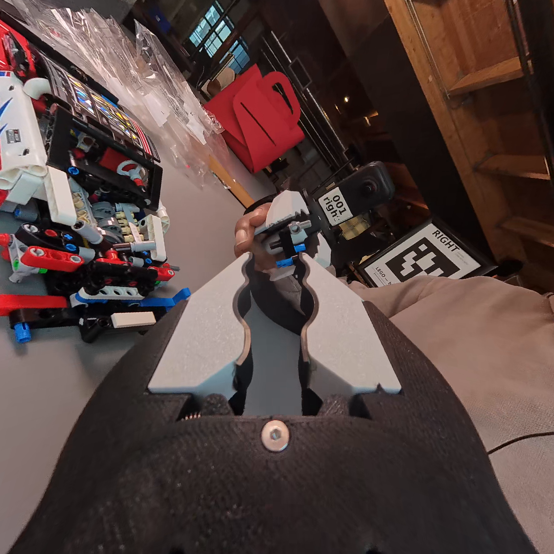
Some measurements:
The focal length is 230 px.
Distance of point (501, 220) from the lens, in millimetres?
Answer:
Close to 3881 millimetres.
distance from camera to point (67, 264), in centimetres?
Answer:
Maybe 12.7 centimetres.
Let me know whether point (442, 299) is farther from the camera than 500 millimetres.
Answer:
nope
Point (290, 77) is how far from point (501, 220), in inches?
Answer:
I'd say 182.2 inches.
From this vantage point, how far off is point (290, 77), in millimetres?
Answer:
Depth: 4551 millimetres.
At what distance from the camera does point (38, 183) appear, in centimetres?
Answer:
Around 13.0 centimetres.
